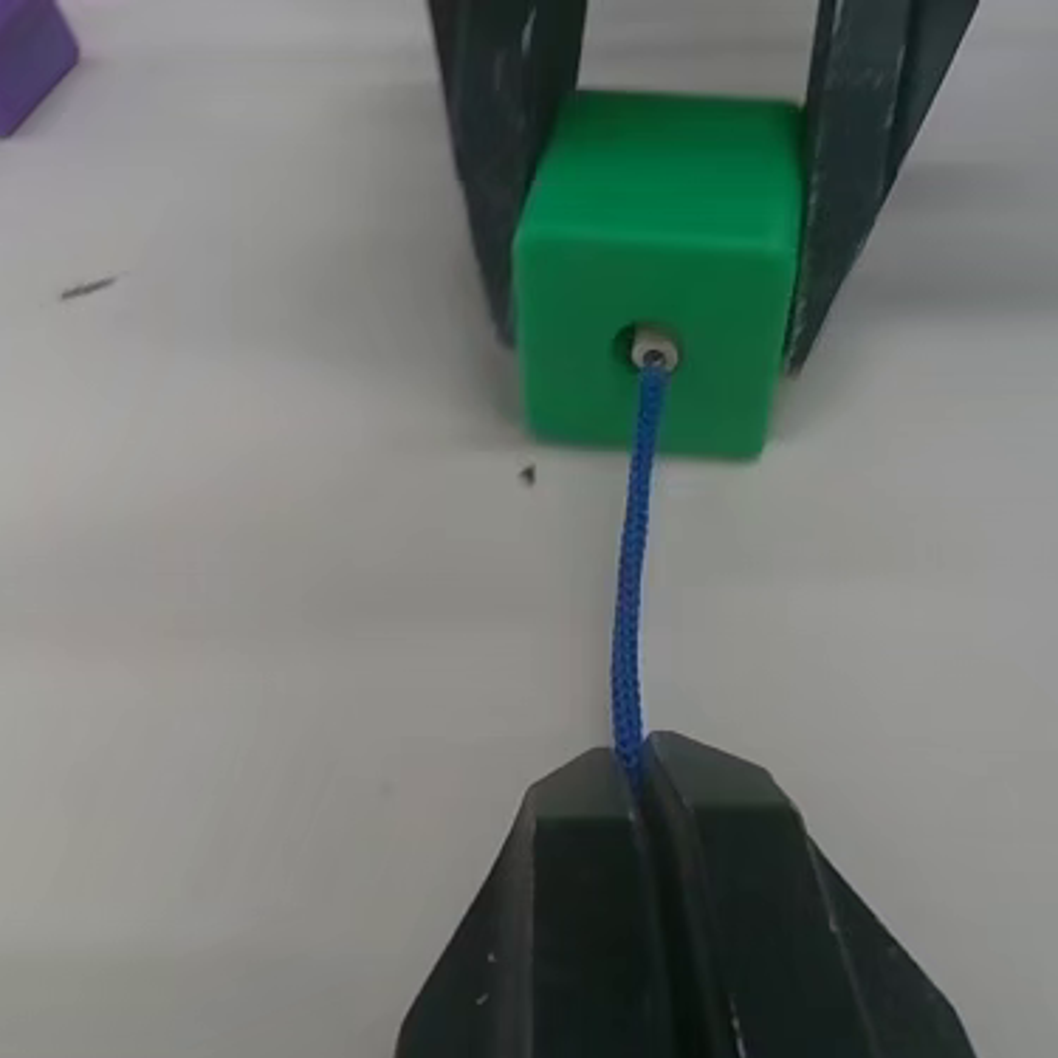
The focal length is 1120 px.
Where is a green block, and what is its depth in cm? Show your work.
Position in the image: (664, 204)
Opposite edges: (513, 258), (794, 284)
Apparent size = sqrt((794 - 513)**2 + (284 - 258)**2) = 282 px
Physical size ~ 2.9 cm
Depth = focal length * physical size / apparent size = 1120 * 2.9 / 282 = 11.5 cm
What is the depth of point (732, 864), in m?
0.072
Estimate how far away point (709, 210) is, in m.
0.112
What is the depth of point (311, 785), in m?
0.106
